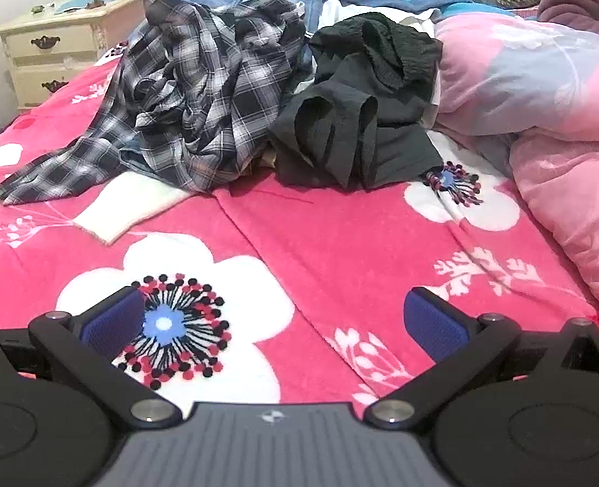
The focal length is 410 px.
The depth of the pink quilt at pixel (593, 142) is 38 cm.
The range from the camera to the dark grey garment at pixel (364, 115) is 46 cm.
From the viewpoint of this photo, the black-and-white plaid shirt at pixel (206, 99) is 43 cm away.
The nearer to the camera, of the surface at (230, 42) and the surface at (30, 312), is the surface at (30, 312).
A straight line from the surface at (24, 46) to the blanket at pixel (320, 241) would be 147 cm long.
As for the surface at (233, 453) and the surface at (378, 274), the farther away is the surface at (378, 274).
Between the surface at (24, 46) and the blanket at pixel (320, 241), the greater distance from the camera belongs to the surface at (24, 46).
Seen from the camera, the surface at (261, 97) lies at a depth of 45 cm.
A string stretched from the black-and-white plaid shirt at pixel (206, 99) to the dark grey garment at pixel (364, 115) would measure 18 cm.
